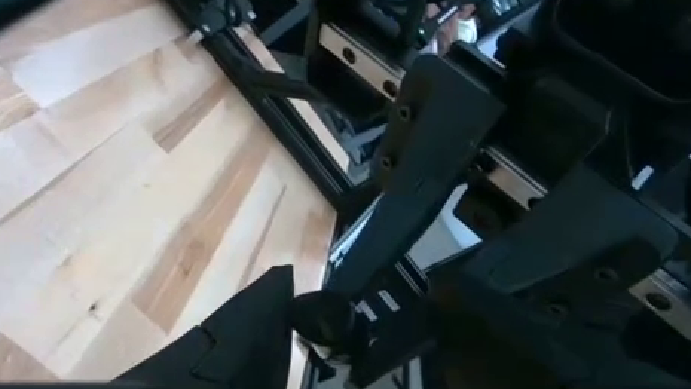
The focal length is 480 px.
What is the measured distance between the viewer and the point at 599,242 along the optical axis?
4.58 inches

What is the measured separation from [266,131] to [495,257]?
552mm

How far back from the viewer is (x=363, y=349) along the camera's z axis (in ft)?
0.382

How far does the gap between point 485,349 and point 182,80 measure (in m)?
0.515

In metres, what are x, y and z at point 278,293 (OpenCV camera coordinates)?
(-0.012, 0.018, 0.087)

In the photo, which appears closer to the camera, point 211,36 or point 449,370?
point 449,370

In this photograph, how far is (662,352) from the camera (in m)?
0.147

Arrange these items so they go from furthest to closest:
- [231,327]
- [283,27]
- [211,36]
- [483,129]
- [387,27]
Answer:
[283,27]
[211,36]
[387,27]
[483,129]
[231,327]

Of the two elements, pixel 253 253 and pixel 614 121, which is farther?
pixel 253 253

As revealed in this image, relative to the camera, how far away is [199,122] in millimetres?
516

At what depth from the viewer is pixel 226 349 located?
0.214 ft

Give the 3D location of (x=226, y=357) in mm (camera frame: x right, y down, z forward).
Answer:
(-16, 22, 63)

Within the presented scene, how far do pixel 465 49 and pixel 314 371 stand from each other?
0.402 meters

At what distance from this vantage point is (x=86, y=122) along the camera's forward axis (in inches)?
14.85

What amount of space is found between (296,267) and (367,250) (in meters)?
0.429

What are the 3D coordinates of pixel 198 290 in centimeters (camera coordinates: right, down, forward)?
(-12.3, 8.0, 39.4)

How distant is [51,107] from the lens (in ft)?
1.158

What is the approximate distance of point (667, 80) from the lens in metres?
0.123

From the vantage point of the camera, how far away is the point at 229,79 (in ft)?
2.057

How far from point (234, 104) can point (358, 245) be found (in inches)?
20.37

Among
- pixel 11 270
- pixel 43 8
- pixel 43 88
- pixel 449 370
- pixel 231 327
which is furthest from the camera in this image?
pixel 43 8

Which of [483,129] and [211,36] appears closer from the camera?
[483,129]

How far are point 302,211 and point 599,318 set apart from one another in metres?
0.501
